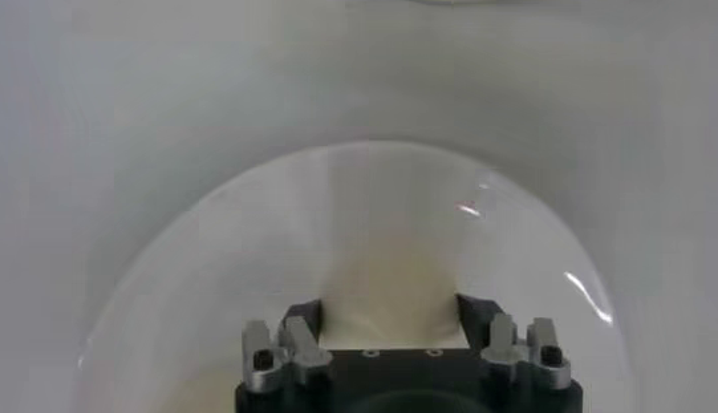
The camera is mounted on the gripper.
What's the z-distance of the plate near [211, 262] from the camera?
=> 0.234 metres
How far away from the viewer does point [23, 105] sit?
=> 0.233 metres
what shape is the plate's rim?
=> round, a circular curve
Between point [195, 68] and point [603, 234], which is at greater depth?
=> point [603, 234]
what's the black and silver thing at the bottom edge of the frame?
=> the robot's gripper
From this vantage point, how far off is point [453, 404]?
=> 0.133 metres
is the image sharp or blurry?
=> pretty blurry
